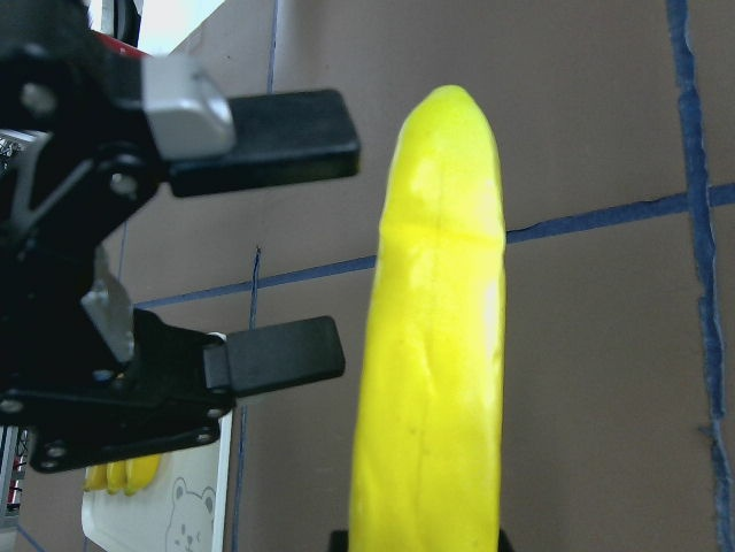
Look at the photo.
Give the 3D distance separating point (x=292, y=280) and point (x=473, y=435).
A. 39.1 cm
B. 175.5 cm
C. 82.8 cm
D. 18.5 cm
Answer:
A
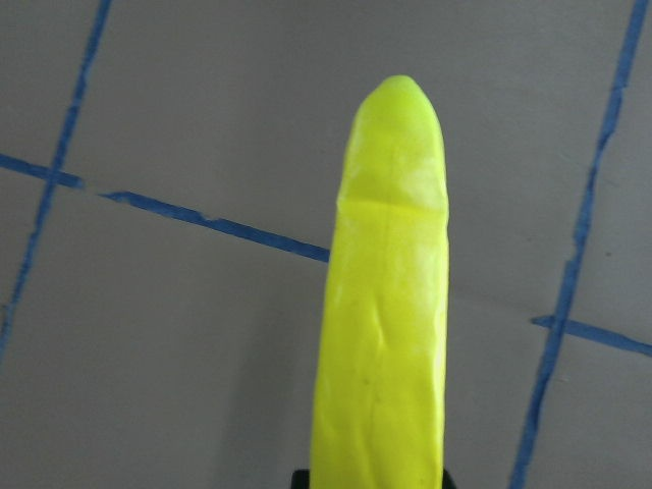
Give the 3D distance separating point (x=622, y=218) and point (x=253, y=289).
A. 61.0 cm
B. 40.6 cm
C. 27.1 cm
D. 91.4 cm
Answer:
C
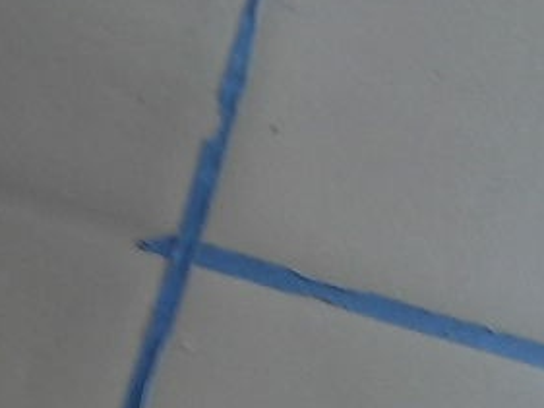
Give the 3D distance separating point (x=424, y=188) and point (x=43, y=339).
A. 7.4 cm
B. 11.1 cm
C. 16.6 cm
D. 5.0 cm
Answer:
C
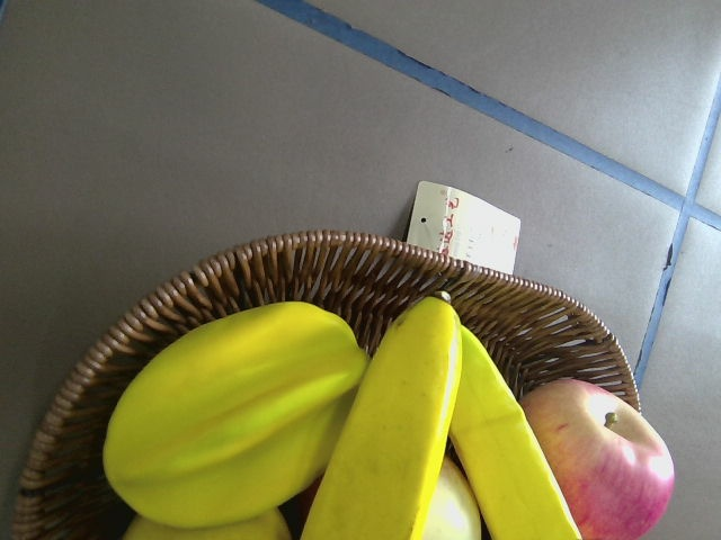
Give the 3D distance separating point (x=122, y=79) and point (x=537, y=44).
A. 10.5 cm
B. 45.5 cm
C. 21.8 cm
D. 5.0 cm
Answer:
C
